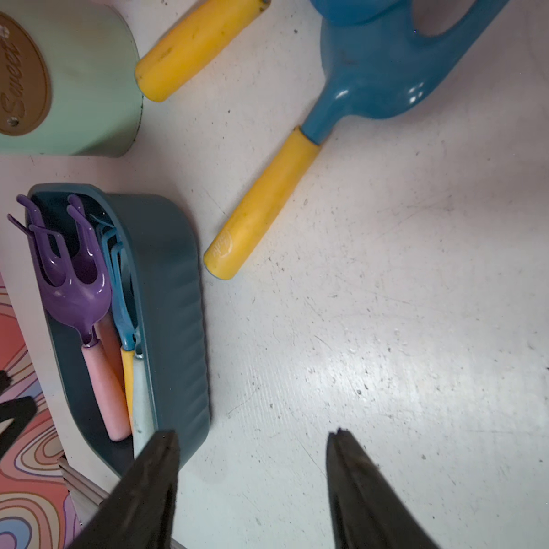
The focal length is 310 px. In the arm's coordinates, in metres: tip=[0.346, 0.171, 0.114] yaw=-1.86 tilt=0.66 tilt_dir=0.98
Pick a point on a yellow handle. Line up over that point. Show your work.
Yellow handle: pixel (261, 204)
Where the gripper would land: (369, 327)
Gap right in the picture ≈ -0.062 m
Gap up in the picture ≈ 0.062 m
Picture right, in the arm's axes = (cos(yaw), sin(yaw)) = (cos(-1.86), sin(-1.86)) = (-0.285, -0.958)
Picture up, in the arm's axes = (-sin(yaw), cos(yaw)) = (0.958, -0.285)
Move = gap right × picture right + gap up × picture up = -0.062 × (-0.285, -0.958) + 0.062 × (0.958, -0.285) = (0.077, 0.042) m
Goal = tip + move = (0.346, 0.171) + (0.077, 0.042) = (0.423, 0.213) m
Length of the move = √(0.077² + 0.042²) = 0.088 m
Lined up already (within 0.02 m)? 0.088 ≥ 0.02, so no
